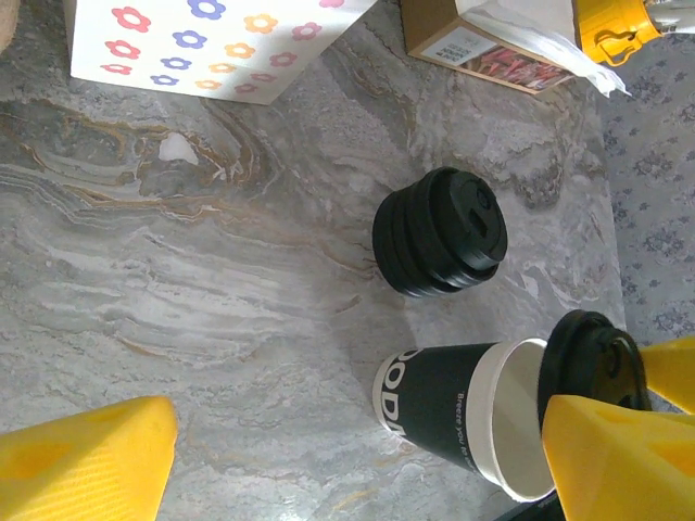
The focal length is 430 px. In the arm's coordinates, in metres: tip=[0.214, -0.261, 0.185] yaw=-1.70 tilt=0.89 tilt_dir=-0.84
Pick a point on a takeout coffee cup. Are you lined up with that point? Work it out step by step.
Takeout coffee cup: at (434, 402)
Where the gripper would land if lowered vertically: (157, 374)
Error right in the picture ≈ 0.136 m
Error up in the picture ≈ -0.018 m
Picture right, in the arm's axes = (cos(yaw), sin(yaw)) = (cos(-1.70), sin(-1.70)) = (-0.129, -0.992)
Picture up, in the arm's axes = (-sin(yaw), cos(yaw)) = (0.992, -0.129)
Move = error right × picture right + error up × picture up = 0.136 × (-0.129, -0.992) + (-0.018) × (0.992, -0.129) = (-0.035, -0.133) m
New position = tip + move = (0.214, -0.261) + (-0.035, -0.133) = (0.179, -0.394) m
Distance to move = √((-0.035)² + (-0.133)²) = 0.138 m
Lined up (within 0.02 m)? 0.138 ≥ 0.02, so no
